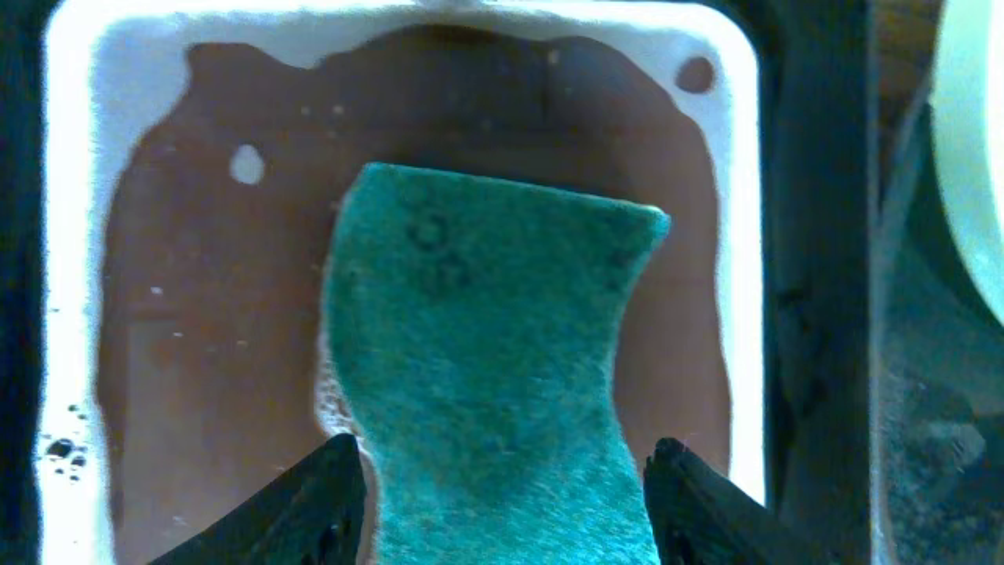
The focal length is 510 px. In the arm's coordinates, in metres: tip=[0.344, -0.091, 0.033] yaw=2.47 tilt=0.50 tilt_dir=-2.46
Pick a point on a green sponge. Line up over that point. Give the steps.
Green sponge: pixel (487, 361)
Where the gripper would land: (493, 445)
Error right in the picture: about -0.002 m
Error up in the picture: about 0.018 m
Picture right, in the arm's axes = (cos(yaw), sin(yaw)) = (cos(2.47), sin(2.47)) = (-0.783, 0.622)
Picture up, in the arm's axes = (-sin(yaw), cos(yaw)) = (-0.622, -0.783)
Move = error right * picture right + error up * picture up = -0.002 * (-0.783, 0.622) + 0.018 * (-0.622, -0.783) = (-0.010, -0.015) m
New position = tip + move = (0.344, -0.091) + (-0.010, -0.015) = (0.334, -0.106) m
Distance to move = sqrt((-0.010)^2 + (-0.015)^2) = 0.018 m
Lined up already (within 0.02 m)? 0.018 < 0.02, so yes
